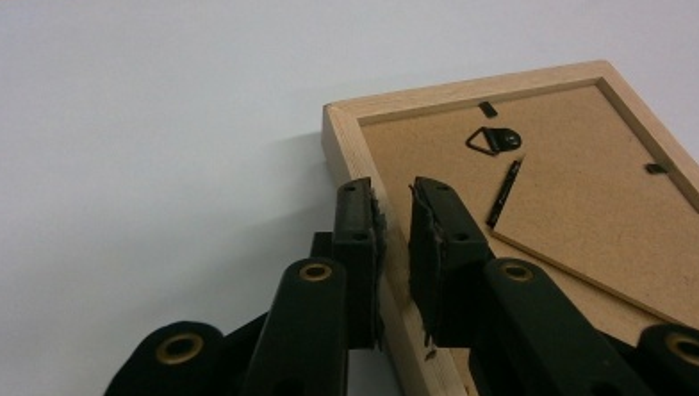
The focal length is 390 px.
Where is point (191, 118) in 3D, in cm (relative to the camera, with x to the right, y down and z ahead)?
(-6.4, -3.2, 15.8)

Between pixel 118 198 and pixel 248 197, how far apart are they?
0.045 metres

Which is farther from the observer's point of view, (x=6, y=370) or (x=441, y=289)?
(x=6, y=370)

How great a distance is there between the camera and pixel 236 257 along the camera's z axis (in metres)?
0.131

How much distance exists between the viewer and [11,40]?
0.169 m

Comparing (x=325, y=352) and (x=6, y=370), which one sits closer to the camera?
(x=325, y=352)

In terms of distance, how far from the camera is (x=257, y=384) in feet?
0.158

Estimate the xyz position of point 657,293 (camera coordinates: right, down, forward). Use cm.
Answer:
(8.5, 2.6, 10.4)

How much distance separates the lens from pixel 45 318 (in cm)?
11.7

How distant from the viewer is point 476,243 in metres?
0.072

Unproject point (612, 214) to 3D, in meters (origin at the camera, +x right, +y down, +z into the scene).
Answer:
(0.081, 0.005, 0.117)

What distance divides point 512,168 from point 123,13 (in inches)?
7.38

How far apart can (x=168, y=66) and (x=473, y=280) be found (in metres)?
0.159

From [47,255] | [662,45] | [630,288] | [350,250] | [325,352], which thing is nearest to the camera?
[325,352]

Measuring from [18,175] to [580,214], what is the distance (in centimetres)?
19.0

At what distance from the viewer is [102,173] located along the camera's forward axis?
142 mm

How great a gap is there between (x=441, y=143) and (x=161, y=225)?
3.93 inches

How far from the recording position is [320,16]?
0.196m

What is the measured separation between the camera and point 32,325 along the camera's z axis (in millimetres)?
116

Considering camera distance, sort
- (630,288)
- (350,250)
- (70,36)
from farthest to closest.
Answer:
(70,36) > (630,288) > (350,250)

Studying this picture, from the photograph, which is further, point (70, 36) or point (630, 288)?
point (70, 36)

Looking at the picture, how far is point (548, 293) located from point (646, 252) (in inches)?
2.85

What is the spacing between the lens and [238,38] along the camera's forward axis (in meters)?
0.183
